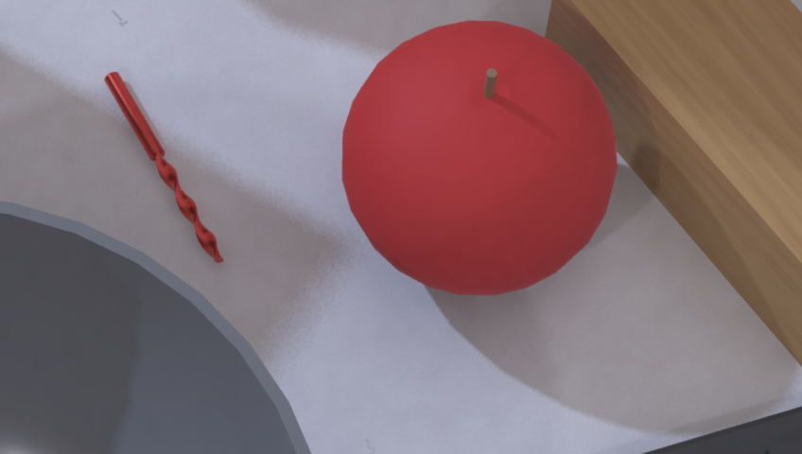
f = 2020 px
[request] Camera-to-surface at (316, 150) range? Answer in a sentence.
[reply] The camera is separated from the surface at (316, 150) by 55.8 centimeters.
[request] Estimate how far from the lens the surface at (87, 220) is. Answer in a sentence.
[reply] In camera coordinates, the surface at (87, 220) has a depth of 54.6 centimeters.
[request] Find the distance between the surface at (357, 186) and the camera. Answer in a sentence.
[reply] Along the camera's viewing axis, the surface at (357, 186) is 50.6 centimeters out.
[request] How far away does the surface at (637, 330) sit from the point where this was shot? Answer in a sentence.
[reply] The camera is separated from the surface at (637, 330) by 53.7 centimeters.
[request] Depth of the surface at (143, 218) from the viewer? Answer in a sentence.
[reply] The camera is separated from the surface at (143, 218) by 54.6 centimeters.
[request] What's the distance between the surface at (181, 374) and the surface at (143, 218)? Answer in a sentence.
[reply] The real-world distance between the surface at (181, 374) and the surface at (143, 218) is approximately 8.1 centimeters.
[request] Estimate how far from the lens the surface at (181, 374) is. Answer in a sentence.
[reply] From the viewpoint of this photo, the surface at (181, 374) is 47.6 centimeters away.
